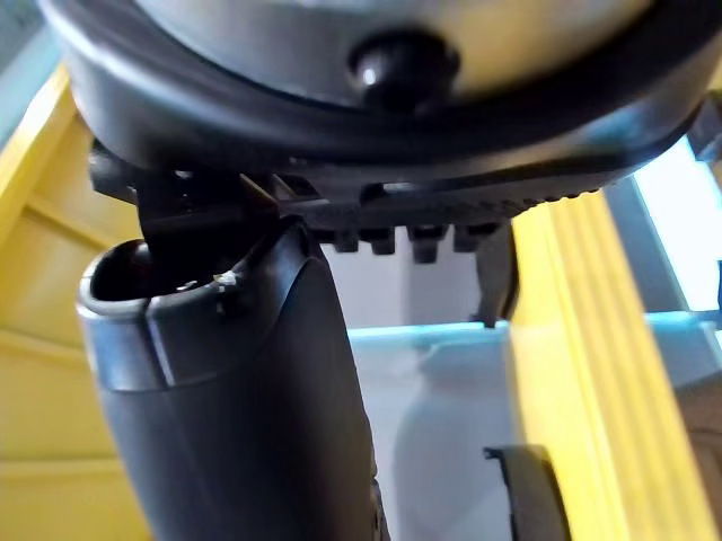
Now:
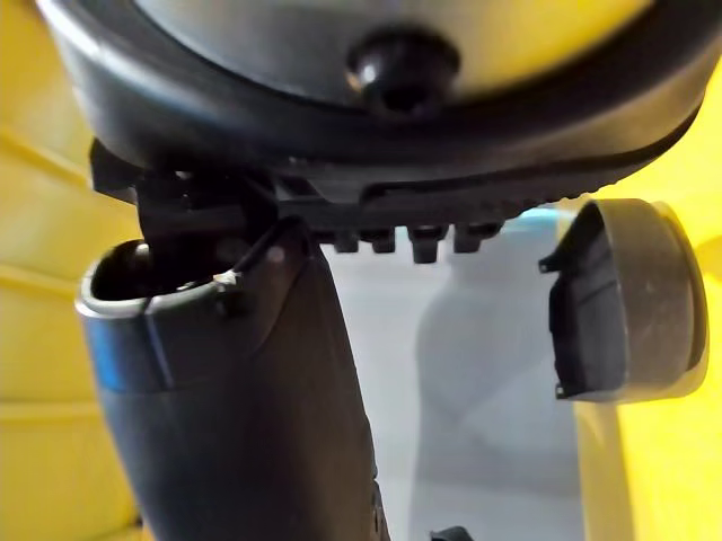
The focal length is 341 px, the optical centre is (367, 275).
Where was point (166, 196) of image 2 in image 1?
on the gripper
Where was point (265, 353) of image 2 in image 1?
on the gripper
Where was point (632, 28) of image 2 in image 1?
on the gripper
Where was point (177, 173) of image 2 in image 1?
on the gripper
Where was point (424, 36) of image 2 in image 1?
on the gripper
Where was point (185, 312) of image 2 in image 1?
on the gripper
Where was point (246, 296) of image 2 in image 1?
on the gripper
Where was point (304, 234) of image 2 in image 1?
on the gripper
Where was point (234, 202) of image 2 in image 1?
on the gripper
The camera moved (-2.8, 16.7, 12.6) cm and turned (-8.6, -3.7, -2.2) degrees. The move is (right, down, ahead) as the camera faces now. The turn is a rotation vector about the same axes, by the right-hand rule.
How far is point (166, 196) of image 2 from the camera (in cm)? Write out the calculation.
In image 1: it moves with the camera, so can't triangulate
Depth by eye ~ 6.4 cm
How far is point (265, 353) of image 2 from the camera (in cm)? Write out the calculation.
In image 1: it moves with the camera, so can't triangulate
Depth by eye ~ 6.2 cm
